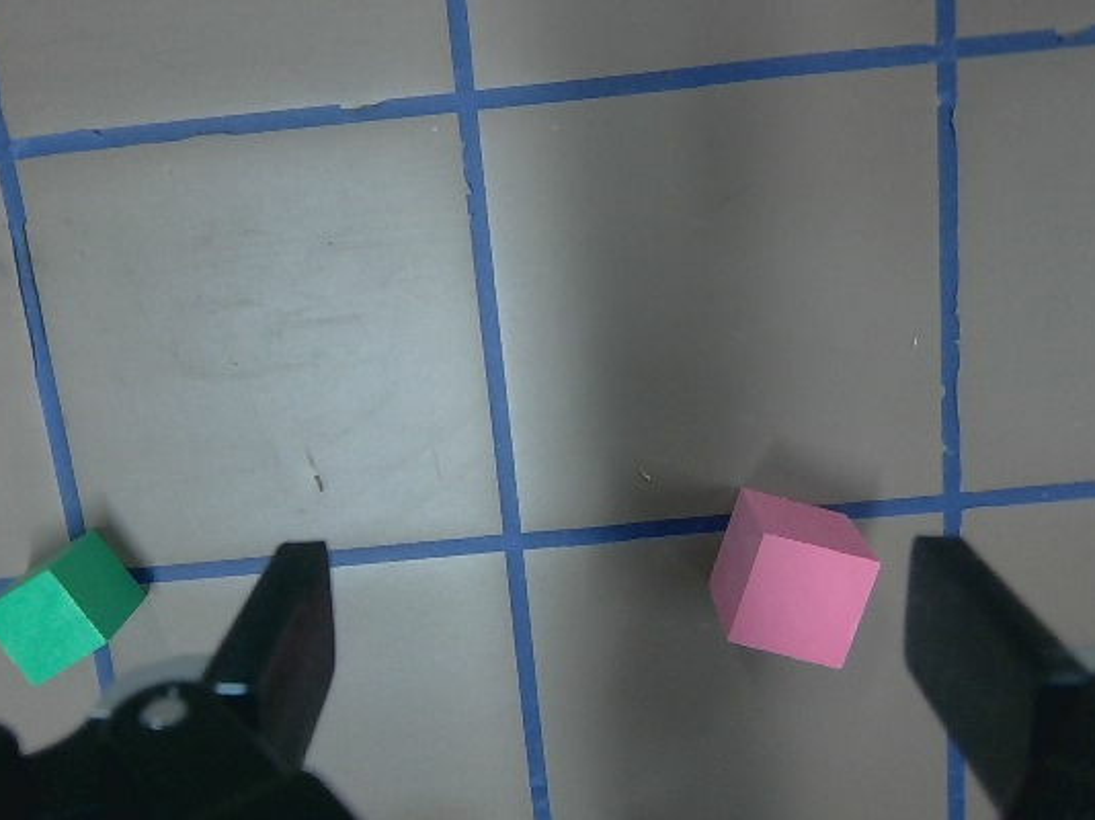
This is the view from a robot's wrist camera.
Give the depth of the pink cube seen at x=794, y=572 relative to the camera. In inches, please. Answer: 18 inches
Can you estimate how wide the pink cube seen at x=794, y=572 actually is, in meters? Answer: 0.08 meters
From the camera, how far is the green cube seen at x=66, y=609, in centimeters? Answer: 47 centimeters
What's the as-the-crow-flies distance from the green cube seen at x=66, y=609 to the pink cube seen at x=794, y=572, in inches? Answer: 14 inches
